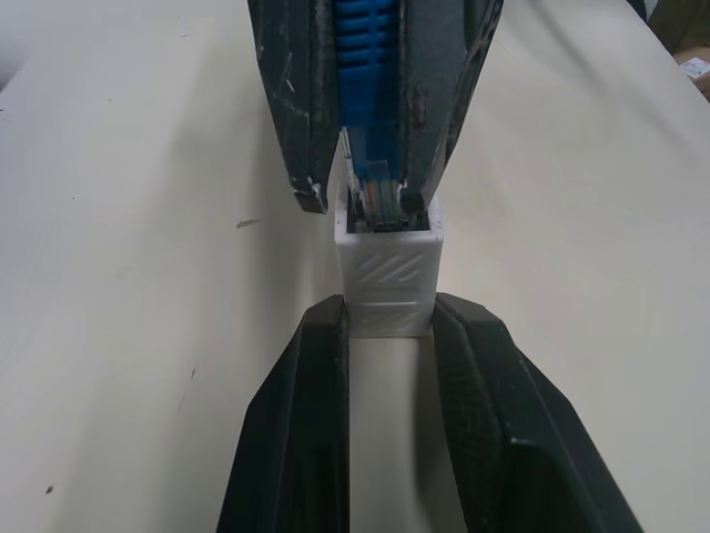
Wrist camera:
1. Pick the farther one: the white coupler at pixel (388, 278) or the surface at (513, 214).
The surface at (513, 214).
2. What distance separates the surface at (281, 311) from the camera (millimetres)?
113 mm.
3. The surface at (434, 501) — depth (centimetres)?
8.4 cm.
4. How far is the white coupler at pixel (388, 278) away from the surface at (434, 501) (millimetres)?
44 mm.
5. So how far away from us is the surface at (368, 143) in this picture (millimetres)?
73 mm.
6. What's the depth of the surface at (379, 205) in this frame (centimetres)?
8.1 cm.
